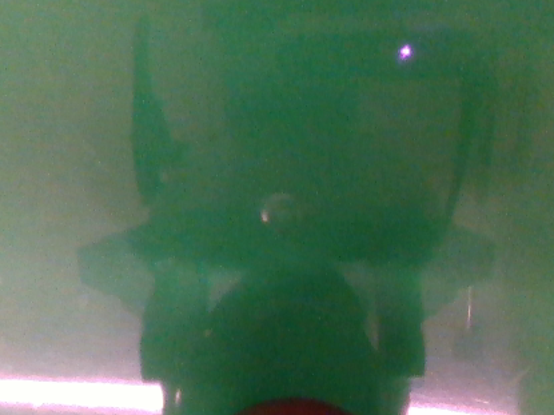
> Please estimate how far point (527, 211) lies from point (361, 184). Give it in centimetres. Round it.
about 3 centimetres
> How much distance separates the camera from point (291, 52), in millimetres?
about 158 millimetres
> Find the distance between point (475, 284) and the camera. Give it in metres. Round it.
about 0.17 metres
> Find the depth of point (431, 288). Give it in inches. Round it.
about 7 inches
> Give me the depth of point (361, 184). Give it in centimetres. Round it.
about 16 centimetres
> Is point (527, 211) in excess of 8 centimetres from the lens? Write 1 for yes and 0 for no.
1
